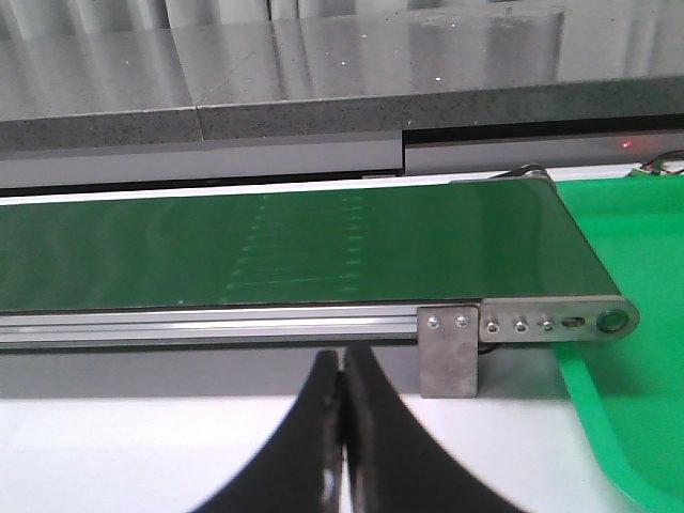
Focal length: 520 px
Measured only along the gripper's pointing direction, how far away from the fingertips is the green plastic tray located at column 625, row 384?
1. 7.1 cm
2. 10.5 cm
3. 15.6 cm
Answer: 3.
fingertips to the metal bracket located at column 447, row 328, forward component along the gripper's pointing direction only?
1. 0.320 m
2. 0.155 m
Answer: 2.
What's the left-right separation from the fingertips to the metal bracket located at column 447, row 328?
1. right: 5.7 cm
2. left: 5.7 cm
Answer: 1.
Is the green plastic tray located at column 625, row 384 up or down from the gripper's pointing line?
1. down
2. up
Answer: 1.
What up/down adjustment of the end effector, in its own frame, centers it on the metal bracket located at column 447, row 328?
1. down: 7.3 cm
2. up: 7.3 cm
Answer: 1.
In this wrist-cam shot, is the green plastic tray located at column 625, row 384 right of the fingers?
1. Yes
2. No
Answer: 1.
